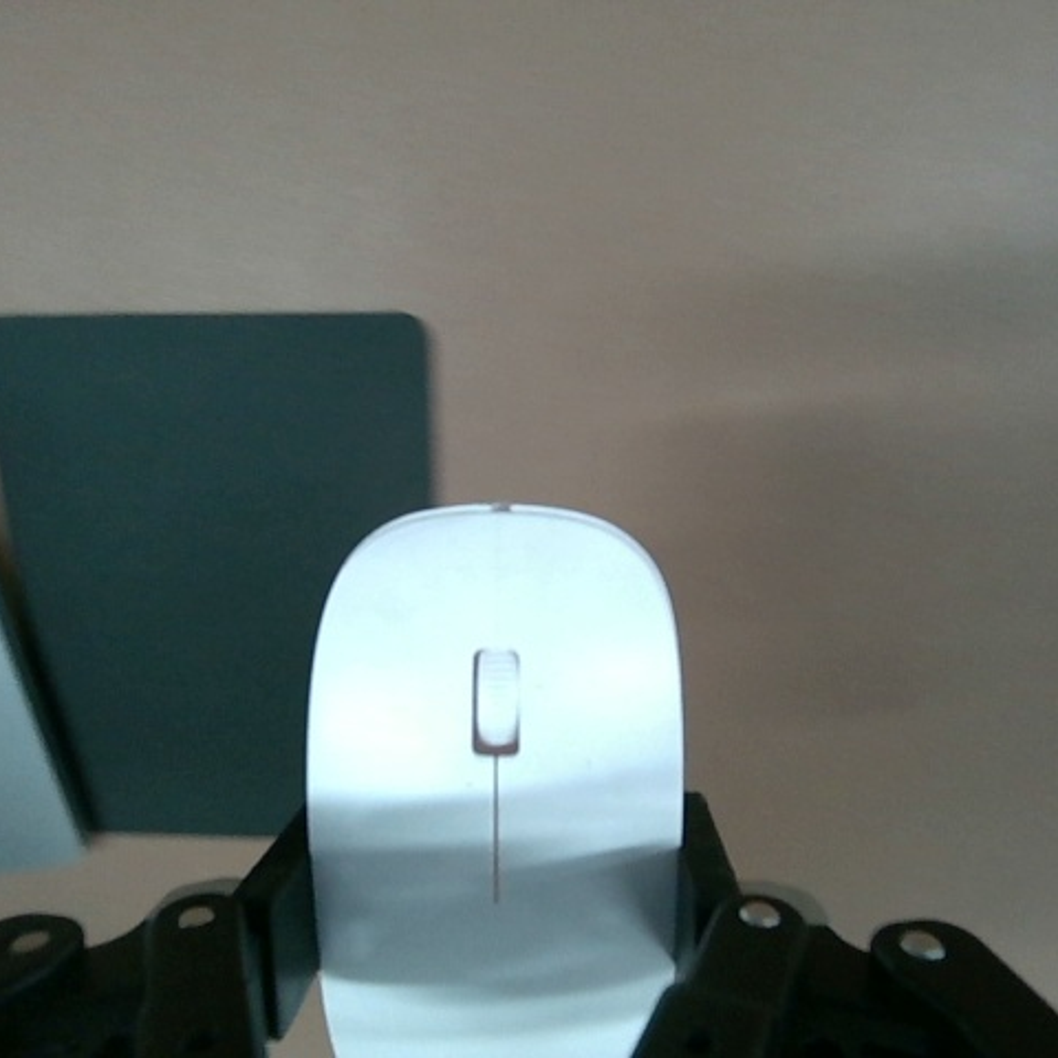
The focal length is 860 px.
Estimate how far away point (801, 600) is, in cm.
31.2
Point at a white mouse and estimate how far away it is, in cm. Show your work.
Position in the image: (494, 750)
Edge pixels: (307, 781), (682, 781)
Apparent span = 682 − 307 = 375 px
Real span ≈ 5.6 cm
Distance = focal length × real span ÷ apparent span = 860 × 5.6 ÷ 375 = 12.8 cm
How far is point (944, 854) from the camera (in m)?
0.339
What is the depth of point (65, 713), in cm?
33.4
